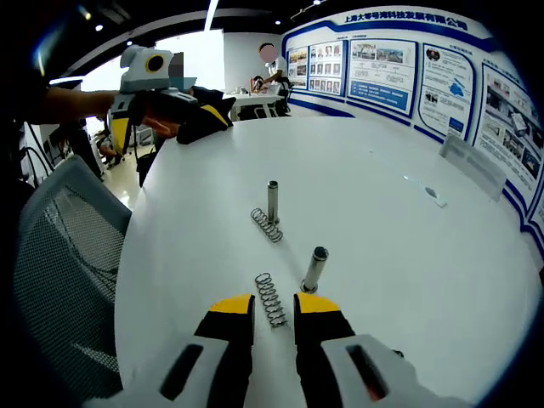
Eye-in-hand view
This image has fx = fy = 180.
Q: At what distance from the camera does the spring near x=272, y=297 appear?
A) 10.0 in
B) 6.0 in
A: B
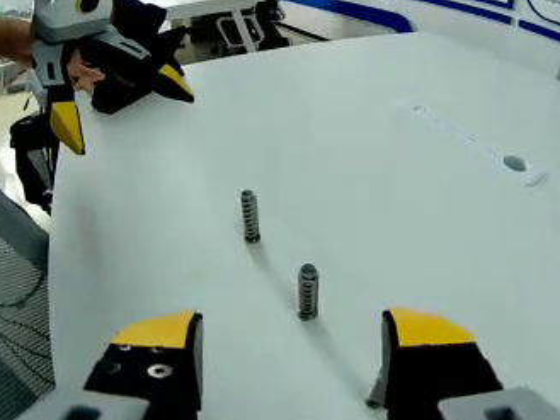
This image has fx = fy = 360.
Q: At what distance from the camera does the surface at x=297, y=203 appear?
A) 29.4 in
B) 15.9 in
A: B
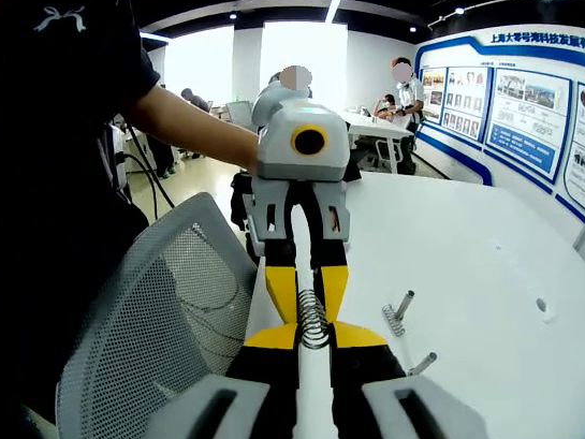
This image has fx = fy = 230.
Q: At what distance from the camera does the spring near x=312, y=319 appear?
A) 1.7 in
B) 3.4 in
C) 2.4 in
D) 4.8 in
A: D
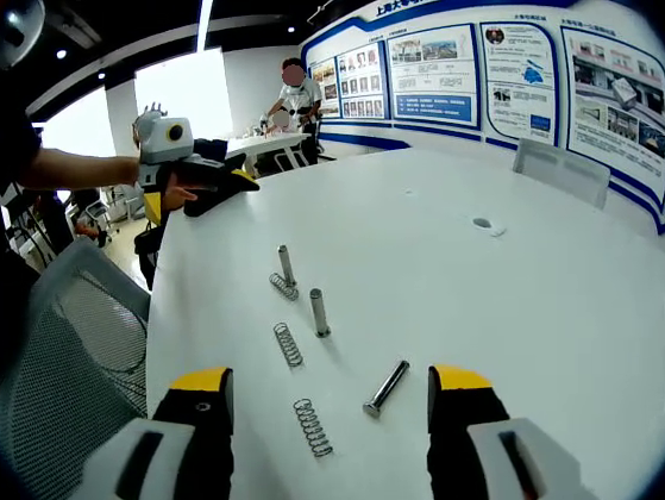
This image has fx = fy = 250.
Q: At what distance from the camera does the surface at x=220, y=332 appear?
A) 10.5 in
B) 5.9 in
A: A
